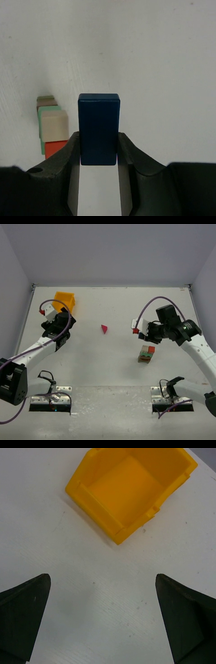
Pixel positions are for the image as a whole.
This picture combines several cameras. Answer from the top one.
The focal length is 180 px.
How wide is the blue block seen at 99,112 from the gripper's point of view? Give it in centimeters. 2.9 centimeters.
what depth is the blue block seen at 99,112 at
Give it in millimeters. 127 millimeters.
